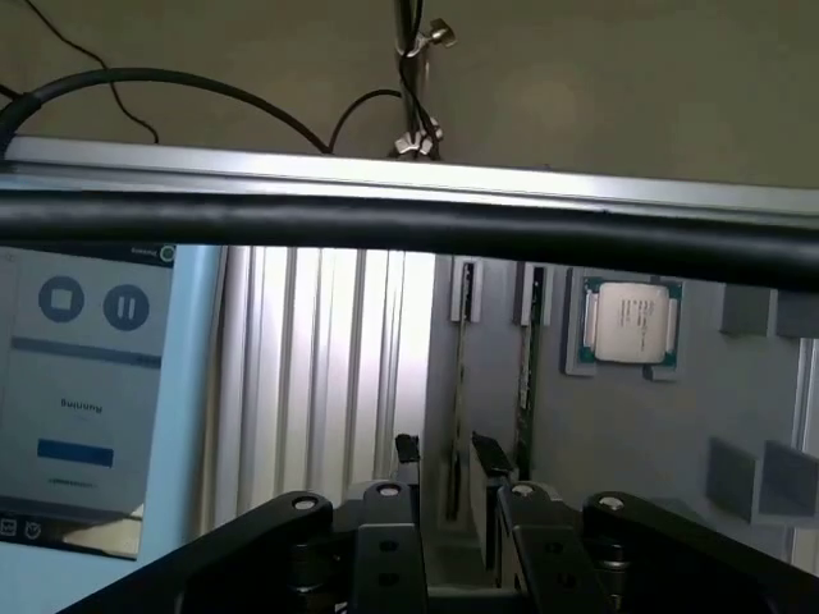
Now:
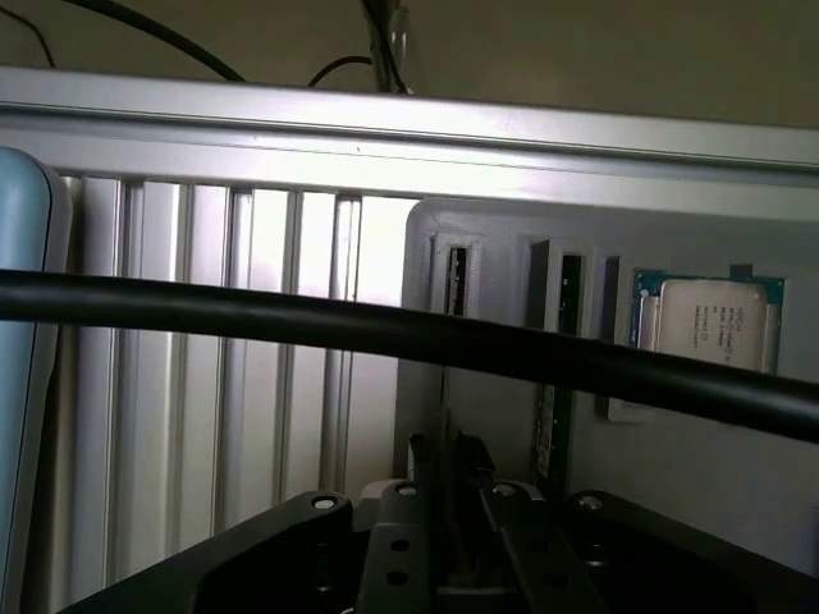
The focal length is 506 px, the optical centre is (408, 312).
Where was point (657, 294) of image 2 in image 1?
[597, 292]
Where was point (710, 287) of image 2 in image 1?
[632, 287]
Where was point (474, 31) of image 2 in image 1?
[490, 54]
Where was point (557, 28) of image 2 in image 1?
[567, 50]
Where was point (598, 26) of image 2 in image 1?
[605, 47]
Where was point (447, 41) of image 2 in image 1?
[465, 64]
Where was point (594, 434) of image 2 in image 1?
[558, 384]
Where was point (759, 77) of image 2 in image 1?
[757, 93]
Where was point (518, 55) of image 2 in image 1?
[531, 76]
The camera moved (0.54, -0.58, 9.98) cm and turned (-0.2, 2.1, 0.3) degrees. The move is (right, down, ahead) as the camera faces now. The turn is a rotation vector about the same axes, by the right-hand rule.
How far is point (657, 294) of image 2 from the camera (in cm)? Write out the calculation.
In image 1: (597, 292)
Lens distortion: small
Without the rotation = (597, 292) rotated by (0.2, -2.1, -0.3) degrees = (576, 290)
Shift in x = 576 - 657 = -81 px
Pixels from centre = 576 - 408 = 168 px
Depth = (focal length · move right - pixels from centre · move ahead) / shift = (506 · 0.54 - 168 · 9.98) / (-81) = (273.24 - 1676.64) / (-81) = -1403.4 / (-81) = 17.3 cm
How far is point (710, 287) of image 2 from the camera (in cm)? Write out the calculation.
In image 1: (632, 287)
Lens distortion: small
Without the rotation = (632, 287) rotated by (0.2, -2.1, -0.3) degrees = (610, 285)
Shift in x = 610 - 710 = -100 px
Pixels from centre = 610 - 408 = 202 px
Depth = (focal length · move right - pixels from centre · move ahead) / shift = (506 · 0.54 - 202 · 9.98) / (-100) = (273.24 - 2015.96) / (-100) = -1742.72 / (-100) = 17.4 cm
